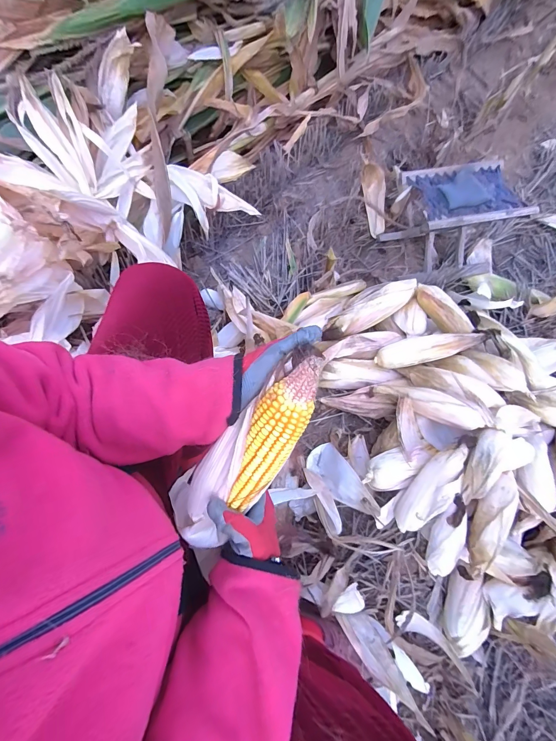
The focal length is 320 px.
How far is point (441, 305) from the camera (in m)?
0.761
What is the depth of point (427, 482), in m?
0.598
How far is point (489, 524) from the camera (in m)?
0.578
